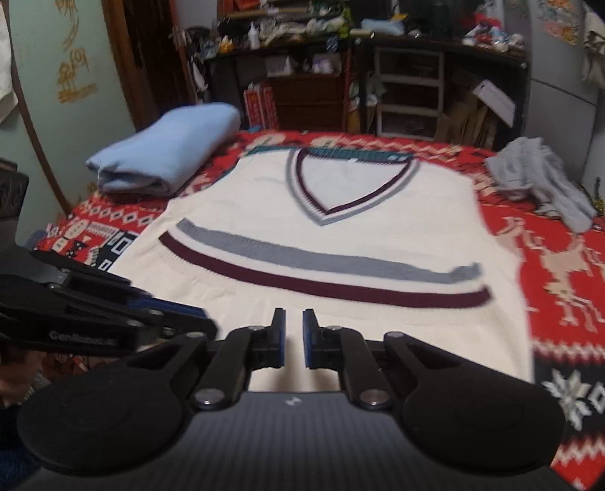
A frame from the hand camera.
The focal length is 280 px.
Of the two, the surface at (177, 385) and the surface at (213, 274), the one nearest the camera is the surface at (177, 385).
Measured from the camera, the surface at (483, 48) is 89.7 cm away.
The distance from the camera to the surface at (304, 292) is 22.2 cm.
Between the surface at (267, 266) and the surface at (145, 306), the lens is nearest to the surface at (145, 306).
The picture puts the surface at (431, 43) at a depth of 101.9 cm.
